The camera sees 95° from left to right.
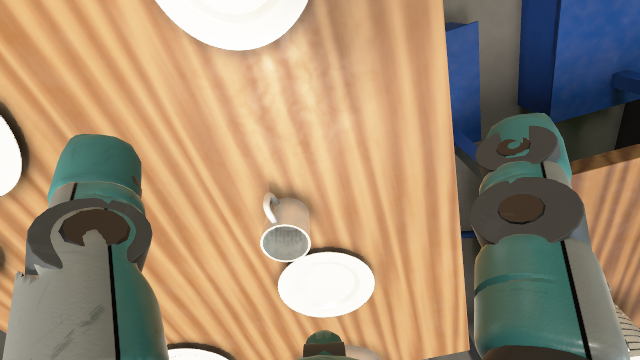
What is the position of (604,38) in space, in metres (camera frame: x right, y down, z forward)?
(1.006, -0.500, 1.042)

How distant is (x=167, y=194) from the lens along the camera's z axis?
1.785 feet

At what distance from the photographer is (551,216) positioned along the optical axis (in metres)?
0.065

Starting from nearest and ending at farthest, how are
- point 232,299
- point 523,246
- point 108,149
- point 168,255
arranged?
point 523,246
point 108,149
point 168,255
point 232,299

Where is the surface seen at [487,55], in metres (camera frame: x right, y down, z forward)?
(0.725, -0.539, 1.275)

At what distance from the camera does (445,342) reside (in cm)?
82.9

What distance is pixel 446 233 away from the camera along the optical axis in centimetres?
61.9

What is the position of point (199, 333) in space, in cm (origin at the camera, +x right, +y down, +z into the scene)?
(-31.3, 39.8, 76.5)

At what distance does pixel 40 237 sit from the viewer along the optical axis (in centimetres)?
6.0

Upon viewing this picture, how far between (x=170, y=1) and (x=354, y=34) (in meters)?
0.245

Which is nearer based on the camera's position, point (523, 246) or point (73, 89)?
point (523, 246)

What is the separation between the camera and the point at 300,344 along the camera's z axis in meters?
0.807

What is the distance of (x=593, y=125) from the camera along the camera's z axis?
1463 millimetres

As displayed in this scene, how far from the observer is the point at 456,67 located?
109.4 centimetres

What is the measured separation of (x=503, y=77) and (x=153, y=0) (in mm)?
1421

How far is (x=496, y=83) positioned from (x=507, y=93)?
0.264 ft

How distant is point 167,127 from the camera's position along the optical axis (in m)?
0.479

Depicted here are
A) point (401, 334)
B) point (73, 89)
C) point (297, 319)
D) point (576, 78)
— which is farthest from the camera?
point (576, 78)

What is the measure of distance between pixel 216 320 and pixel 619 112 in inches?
77.61

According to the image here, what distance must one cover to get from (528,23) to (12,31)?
1525mm

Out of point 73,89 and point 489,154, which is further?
point 73,89

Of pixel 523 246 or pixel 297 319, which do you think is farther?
pixel 297 319

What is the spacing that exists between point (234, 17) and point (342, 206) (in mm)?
359
